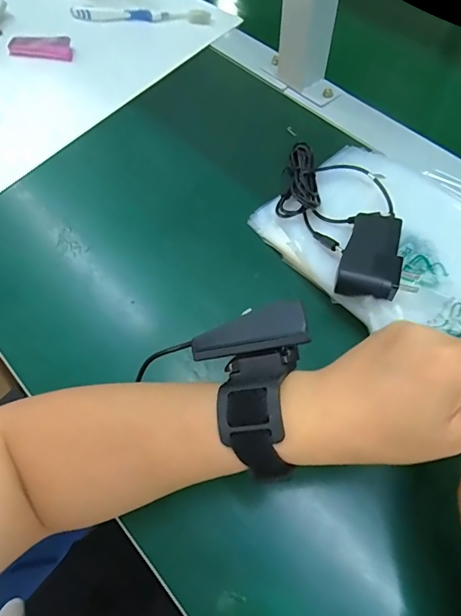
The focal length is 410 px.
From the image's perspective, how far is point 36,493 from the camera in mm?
238

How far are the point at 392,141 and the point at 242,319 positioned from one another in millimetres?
302

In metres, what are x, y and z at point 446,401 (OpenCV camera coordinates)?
(0.093, 0.040, 0.179)

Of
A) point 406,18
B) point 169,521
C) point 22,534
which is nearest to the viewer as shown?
point 22,534

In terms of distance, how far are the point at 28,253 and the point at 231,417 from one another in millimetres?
364

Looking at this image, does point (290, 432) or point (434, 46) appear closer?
point (290, 432)

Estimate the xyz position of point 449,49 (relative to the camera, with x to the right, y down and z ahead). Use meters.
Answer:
(0.381, -0.449, 0.718)

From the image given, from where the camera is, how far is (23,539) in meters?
0.241

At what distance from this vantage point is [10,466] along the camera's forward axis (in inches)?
9.12

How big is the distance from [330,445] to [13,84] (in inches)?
24.31

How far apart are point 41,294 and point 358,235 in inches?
15.07

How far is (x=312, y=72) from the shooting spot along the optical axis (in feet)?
1.540

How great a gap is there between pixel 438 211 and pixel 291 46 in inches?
9.65

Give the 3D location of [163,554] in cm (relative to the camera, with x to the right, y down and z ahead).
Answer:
(-4.5, 16.6, 27.8)

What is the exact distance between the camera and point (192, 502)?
12.00 inches

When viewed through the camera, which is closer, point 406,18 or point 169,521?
point 169,521

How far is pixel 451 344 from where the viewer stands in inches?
7.23

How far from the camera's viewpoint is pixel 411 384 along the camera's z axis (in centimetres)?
18.4

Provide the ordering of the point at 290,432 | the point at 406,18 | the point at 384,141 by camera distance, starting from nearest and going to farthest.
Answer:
the point at 290,432 → the point at 384,141 → the point at 406,18

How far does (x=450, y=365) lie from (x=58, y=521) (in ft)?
0.766

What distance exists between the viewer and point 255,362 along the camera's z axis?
0.237m

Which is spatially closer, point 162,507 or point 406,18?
point 162,507

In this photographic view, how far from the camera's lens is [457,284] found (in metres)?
0.332
